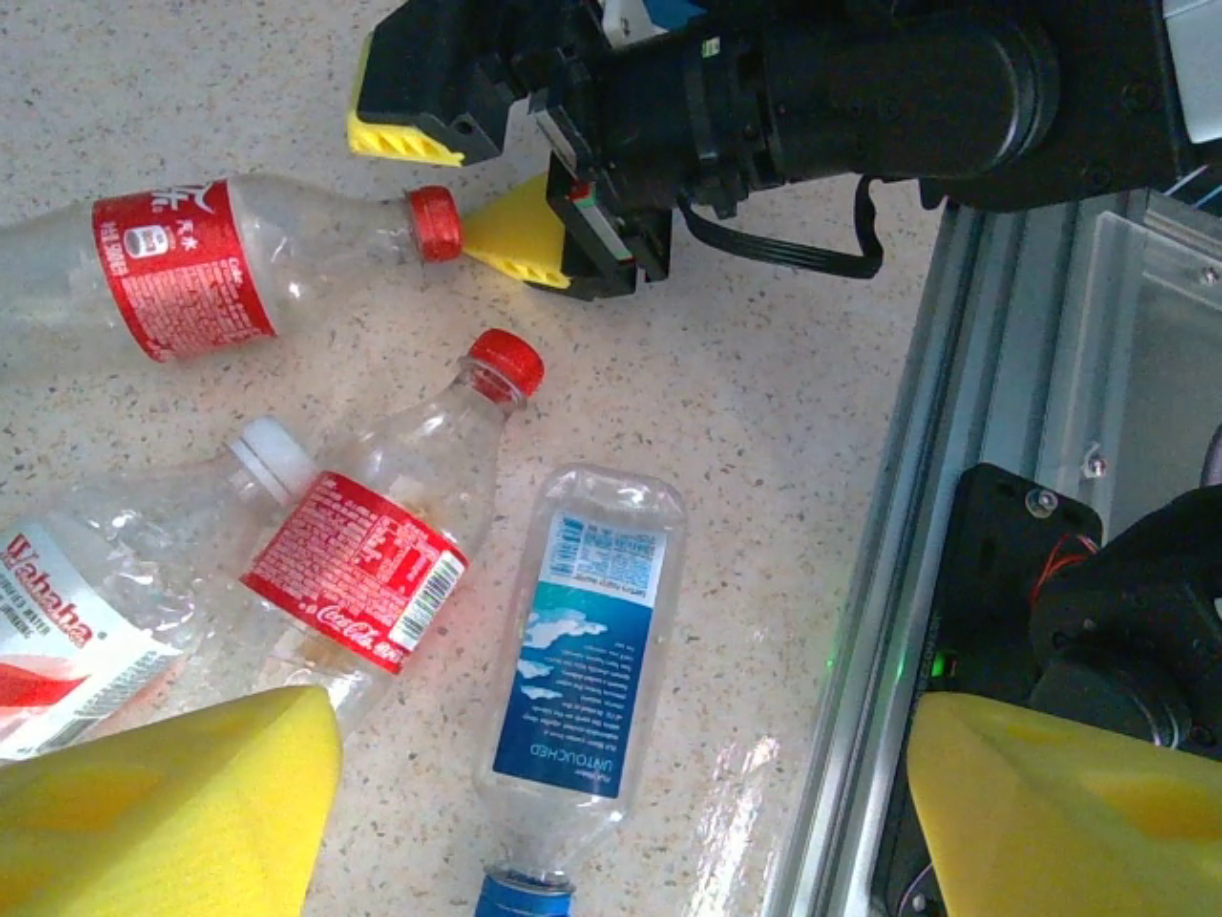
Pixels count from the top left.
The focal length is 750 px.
- To grasp the blue label, what opening width is needed, in inches?
- about 1.5 in
- In the real world, how long is the blue label, in inches?
- about 3.4 in
- Tell me the distance between the camera and the blue label. (Unit: inches)
- about 9.3 in
